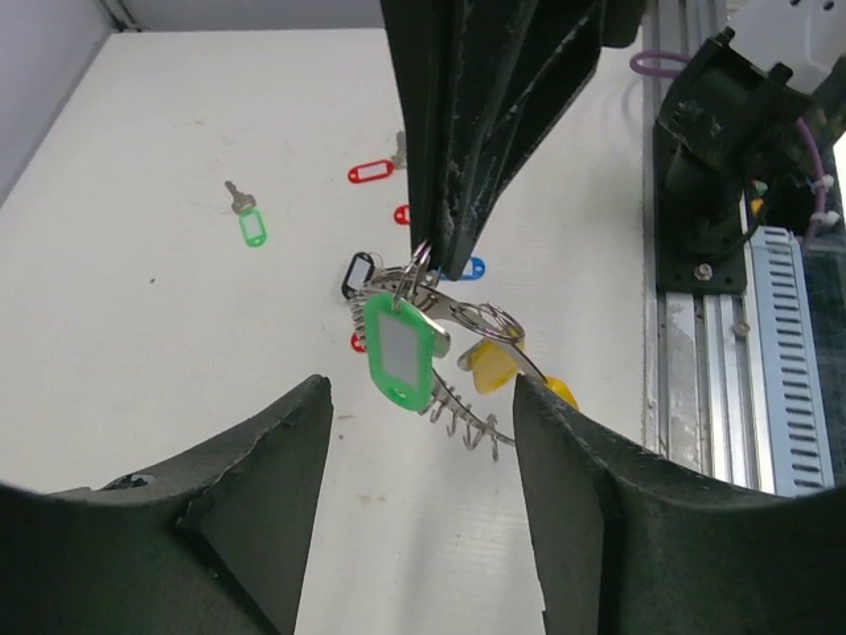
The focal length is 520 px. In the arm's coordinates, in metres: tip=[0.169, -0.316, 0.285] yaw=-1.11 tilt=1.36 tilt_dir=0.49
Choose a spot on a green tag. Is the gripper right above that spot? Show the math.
Green tag: at (398, 334)
Where the gripper would land: (424, 387)
Gap right in the picture: about -0.005 m
Gap up in the picture: about 0.012 m
Picture right, in the arm's axes = (cos(yaw), sin(yaw)) = (cos(-1.11), sin(-1.11)) = (0.445, -0.896)
Picture up, in the arm's axes = (-sin(yaw), cos(yaw)) = (0.896, 0.445)
Move = gap right * picture right + gap up * picture up = -0.005 * (0.445, -0.896) + 0.012 * (0.896, 0.445) = (0.009, 0.010) m
New position = tip + move = (0.169, -0.316) + (0.009, 0.010) = (0.178, -0.306) m
Length of the move = sqrt(0.009^2 + 0.010^2) = 0.013 m
Lined up (within 0.02 m)? 0.013 < 0.02, so yes
